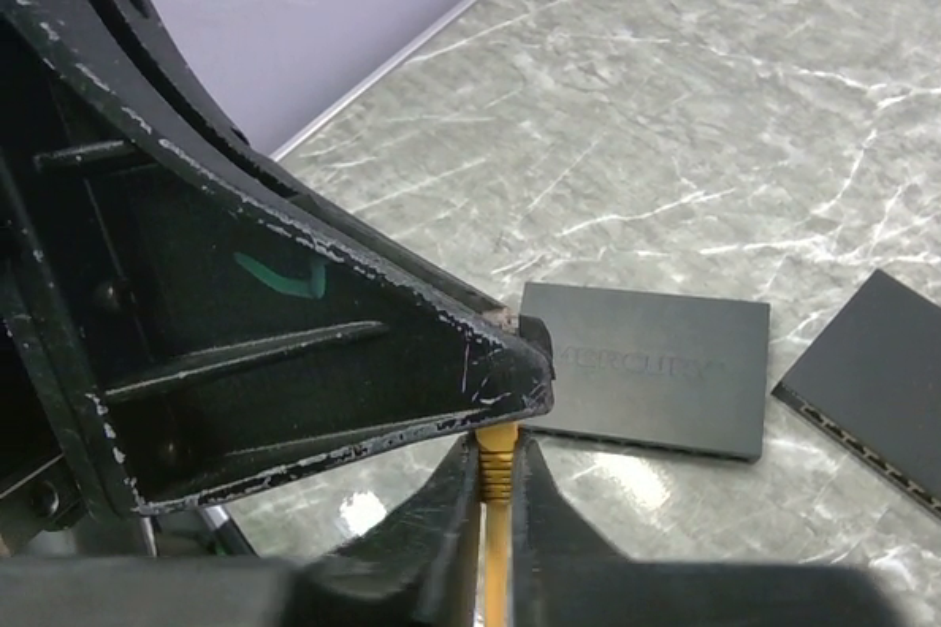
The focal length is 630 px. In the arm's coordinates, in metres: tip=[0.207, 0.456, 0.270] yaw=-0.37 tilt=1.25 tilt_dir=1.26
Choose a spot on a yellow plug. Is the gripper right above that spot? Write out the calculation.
Yellow plug: at (498, 439)
Where the gripper would land: (496, 453)
Offset right in the picture ~ 0.004 m
Offset up in the picture ~ -0.001 m
Picture right, in the arm's axes = (cos(yaw), sin(yaw)) = (cos(-0.37), sin(-0.37)) = (0.932, -0.362)
Picture up, in the arm's axes = (-sin(yaw), cos(yaw)) = (0.362, 0.932)
Move = offset right * picture right + offset up * picture up = 0.004 * (0.932, -0.362) + (-0.001) * (0.362, 0.932) = (0.003, -0.002) m
Goal = tip + move = (0.207, 0.456) + (0.003, -0.002) = (0.210, 0.454) m
Distance to move = sqrt(0.003**2 + (-0.002)**2) = 0.004 m
Lined up (within 0.02 m)? 0.004 < 0.02, so yes
